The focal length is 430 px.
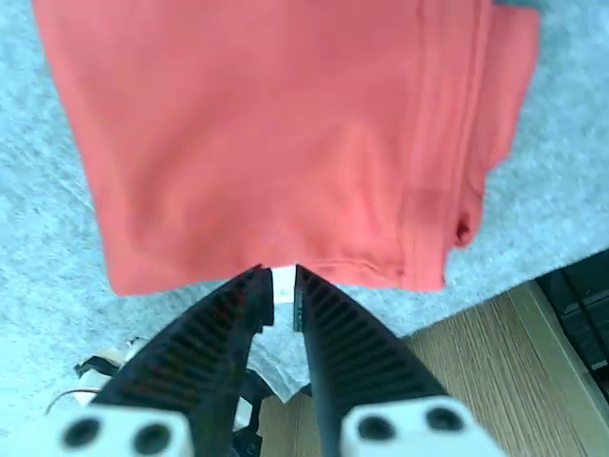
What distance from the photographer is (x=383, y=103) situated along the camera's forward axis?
0.157m

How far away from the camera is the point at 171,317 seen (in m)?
0.245

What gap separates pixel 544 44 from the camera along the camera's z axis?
0.150 metres

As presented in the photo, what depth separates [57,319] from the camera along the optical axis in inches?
10.24

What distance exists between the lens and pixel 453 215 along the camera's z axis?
168mm

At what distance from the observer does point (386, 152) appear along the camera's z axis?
165 millimetres

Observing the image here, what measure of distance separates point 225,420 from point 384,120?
0.113 meters

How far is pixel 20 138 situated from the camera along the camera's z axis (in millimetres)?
197

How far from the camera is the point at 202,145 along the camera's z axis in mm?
177

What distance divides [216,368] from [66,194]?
0.157 meters

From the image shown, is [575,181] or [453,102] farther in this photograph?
[575,181]

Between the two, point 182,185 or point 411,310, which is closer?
point 182,185

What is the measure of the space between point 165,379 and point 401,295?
0.148 m

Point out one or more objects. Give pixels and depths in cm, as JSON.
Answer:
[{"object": "red shirt", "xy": [257, 133], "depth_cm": 17.1}]

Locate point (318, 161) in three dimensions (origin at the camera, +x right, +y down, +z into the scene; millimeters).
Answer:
(8, -24, 172)

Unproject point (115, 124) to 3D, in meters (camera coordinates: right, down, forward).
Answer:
(-0.074, -0.039, 0.175)

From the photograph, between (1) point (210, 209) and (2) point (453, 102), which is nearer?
(2) point (453, 102)

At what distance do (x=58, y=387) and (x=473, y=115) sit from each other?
1.021 ft
